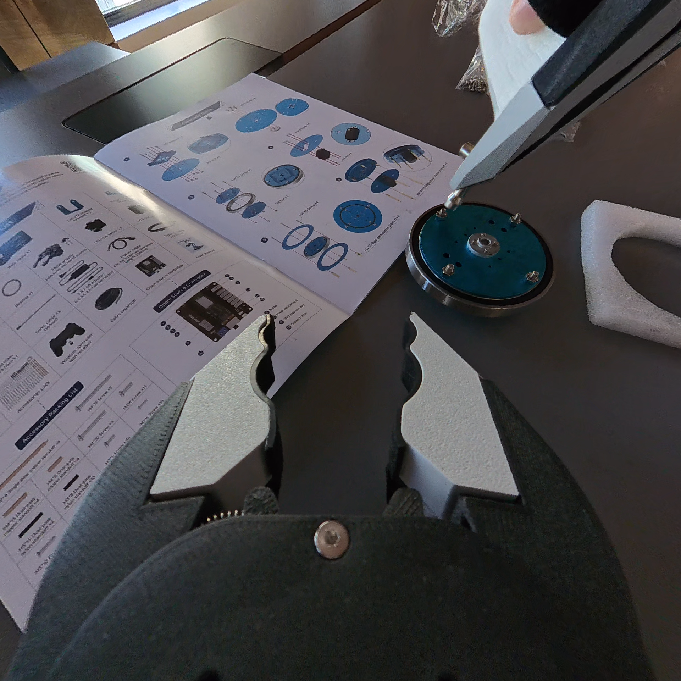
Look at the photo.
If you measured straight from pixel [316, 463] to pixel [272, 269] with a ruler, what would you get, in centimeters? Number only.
13.3
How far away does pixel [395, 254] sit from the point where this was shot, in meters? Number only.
0.215
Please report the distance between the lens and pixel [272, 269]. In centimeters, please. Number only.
20.5
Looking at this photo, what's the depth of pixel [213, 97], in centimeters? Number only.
31.5
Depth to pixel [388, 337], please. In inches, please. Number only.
7.2
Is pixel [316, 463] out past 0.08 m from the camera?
Yes
